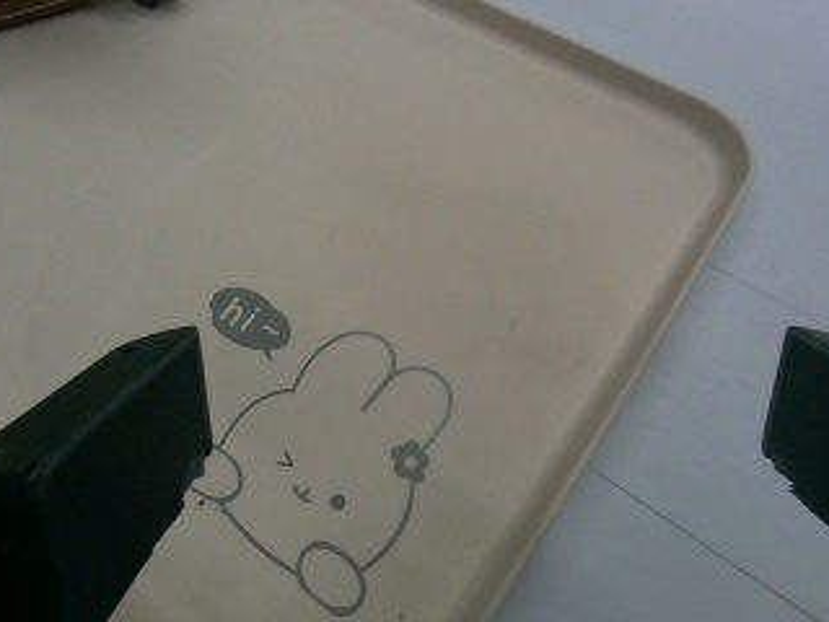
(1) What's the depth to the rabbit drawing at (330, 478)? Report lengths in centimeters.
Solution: 17.0 cm, roughly.
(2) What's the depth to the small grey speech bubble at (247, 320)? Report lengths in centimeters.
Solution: 19.5 cm, roughly.
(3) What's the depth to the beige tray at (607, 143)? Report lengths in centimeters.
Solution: 23.6 cm, roughly.
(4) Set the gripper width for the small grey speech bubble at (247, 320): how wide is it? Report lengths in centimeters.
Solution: Around 1.9 cm across.
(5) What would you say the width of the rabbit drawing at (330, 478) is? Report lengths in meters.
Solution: Around 0.061 m across.
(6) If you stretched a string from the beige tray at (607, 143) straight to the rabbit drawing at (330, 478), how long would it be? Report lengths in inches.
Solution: They're about 6.8 in apart.
